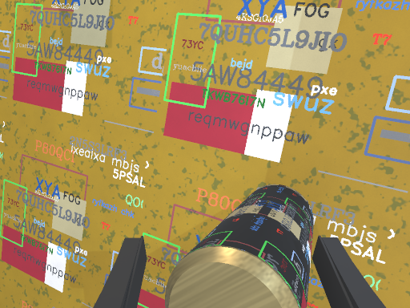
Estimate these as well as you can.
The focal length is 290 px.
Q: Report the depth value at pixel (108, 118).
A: 11.0 inches
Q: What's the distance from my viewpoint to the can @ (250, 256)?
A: 3.9 inches
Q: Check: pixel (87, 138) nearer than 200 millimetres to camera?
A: Nope
